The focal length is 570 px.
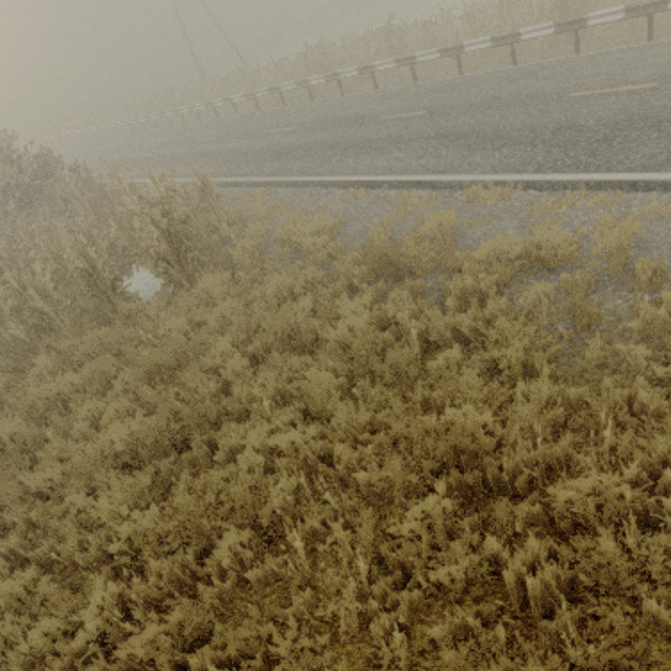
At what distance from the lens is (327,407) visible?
6.54m

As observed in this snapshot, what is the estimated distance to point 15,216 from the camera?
2009 cm

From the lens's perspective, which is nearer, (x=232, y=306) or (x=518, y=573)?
(x=518, y=573)

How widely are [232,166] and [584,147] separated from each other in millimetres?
11776

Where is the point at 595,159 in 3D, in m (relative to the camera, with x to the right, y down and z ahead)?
(4.19, -2.78, 9.55)

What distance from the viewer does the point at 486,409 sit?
525cm

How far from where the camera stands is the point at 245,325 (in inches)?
344

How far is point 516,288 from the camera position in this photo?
24.5 ft

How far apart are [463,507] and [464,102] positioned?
42.0ft

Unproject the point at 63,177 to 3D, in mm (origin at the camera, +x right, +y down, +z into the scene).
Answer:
(-8950, -5085, 19462)

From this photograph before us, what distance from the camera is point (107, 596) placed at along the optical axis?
480cm

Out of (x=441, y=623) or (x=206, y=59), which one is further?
(x=206, y=59)

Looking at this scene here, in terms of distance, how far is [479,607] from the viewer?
13.0 ft

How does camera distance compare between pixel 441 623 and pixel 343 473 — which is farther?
pixel 343 473

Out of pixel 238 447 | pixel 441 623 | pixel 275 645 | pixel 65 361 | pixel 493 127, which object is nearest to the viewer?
pixel 441 623

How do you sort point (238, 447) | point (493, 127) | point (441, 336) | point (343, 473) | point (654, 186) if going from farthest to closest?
point (493, 127) > point (654, 186) > point (441, 336) > point (238, 447) > point (343, 473)

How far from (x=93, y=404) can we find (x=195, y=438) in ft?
7.39

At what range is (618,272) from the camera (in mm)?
6887

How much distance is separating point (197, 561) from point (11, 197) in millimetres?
17394

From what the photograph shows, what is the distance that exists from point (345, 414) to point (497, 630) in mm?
2777

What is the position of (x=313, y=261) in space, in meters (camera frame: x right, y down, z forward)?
(-0.40, -1.27, 10.36)

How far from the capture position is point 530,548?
3.99m
